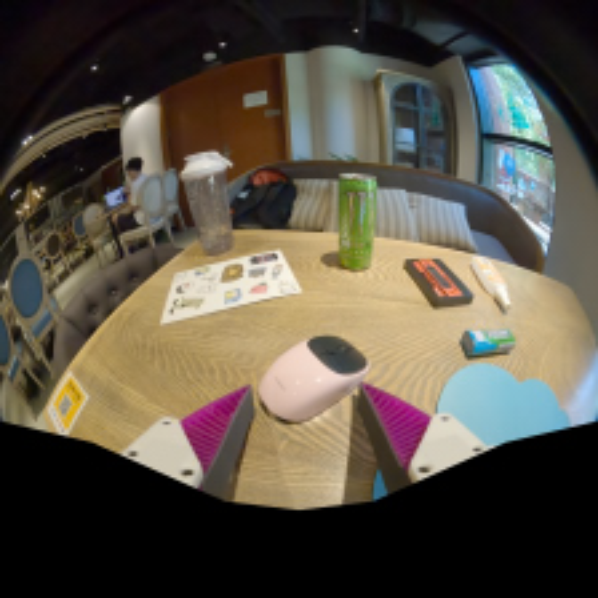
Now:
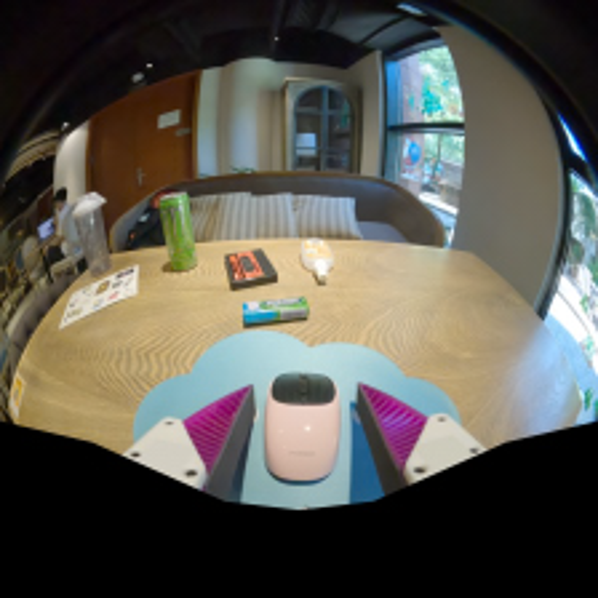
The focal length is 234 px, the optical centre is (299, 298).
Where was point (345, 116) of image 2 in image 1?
[436, 115]
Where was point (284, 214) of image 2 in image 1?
[403, 212]
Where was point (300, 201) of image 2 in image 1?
[415, 200]
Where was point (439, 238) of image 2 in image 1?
[539, 260]
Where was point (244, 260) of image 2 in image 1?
[431, 270]
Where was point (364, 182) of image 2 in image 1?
[472, 190]
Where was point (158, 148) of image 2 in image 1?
[246, 127]
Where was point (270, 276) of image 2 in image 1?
[467, 296]
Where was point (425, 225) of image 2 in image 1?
[528, 244]
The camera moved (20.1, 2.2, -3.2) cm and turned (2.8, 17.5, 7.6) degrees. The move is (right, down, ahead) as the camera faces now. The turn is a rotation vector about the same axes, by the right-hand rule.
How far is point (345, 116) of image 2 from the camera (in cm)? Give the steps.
Match in image 1: (436, 115)
Lens distortion: too large to triangulate
Estimated depth ≈ 196.2 cm
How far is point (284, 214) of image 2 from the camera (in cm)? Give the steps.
Match in image 1: (403, 212)
Lens distortion: too large to triangulate
Estimated depth ≈ 115.0 cm
